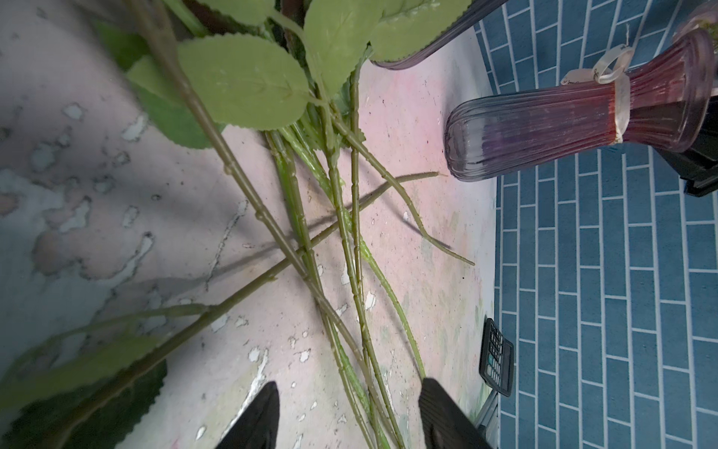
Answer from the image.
Q1. Distance, point [472, 396] to point [149, 335]?
[A] 12.4 inches
[B] 21.6 inches
[C] 7.1 inches
[D] 37.6 inches
A1. [B] 21.6 inches

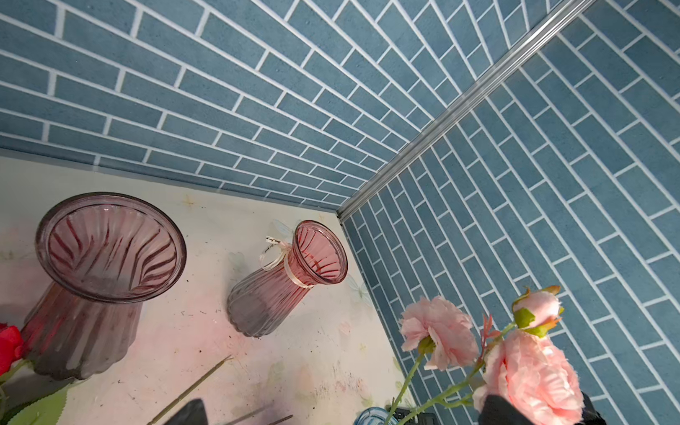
Q2. Distance, point [590, 127] to point [168, 395]?
[A] 51.5 inches
[B] 23.1 inches
[C] 34.5 inches
A2. [C] 34.5 inches

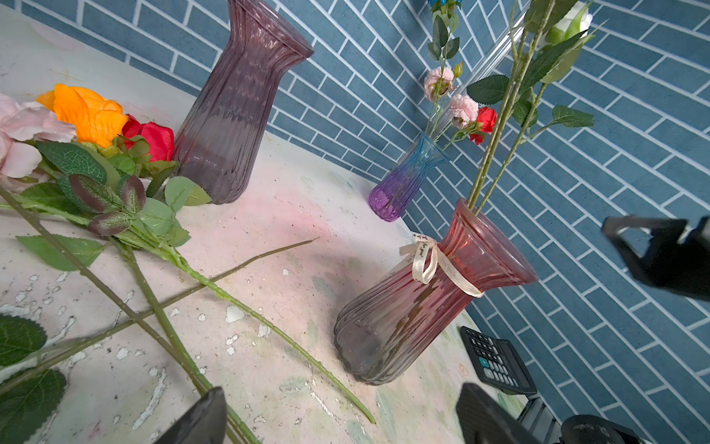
Q3. Distance, point [314, 311] to point [567, 136]?
[A] 10.8 inches
[B] 29.4 inches
[C] 17.8 inches
[D] 48.7 inches
A3. [B] 29.4 inches

